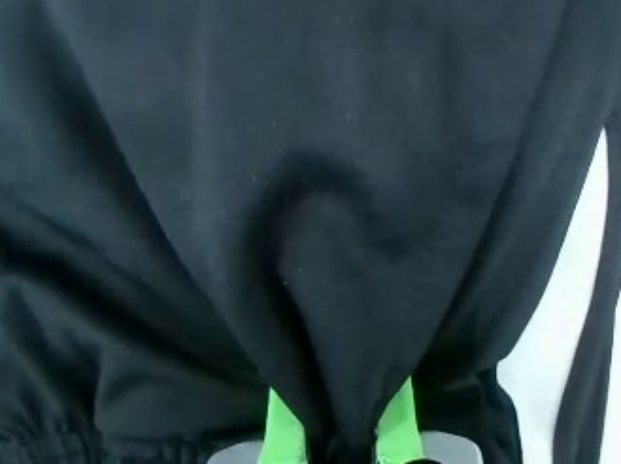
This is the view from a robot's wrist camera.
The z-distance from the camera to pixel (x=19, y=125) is 14.6 centimeters.
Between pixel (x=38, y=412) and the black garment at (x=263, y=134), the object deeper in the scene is pixel (x=38, y=412).
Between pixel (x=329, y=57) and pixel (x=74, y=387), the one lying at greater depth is pixel (x=74, y=387).
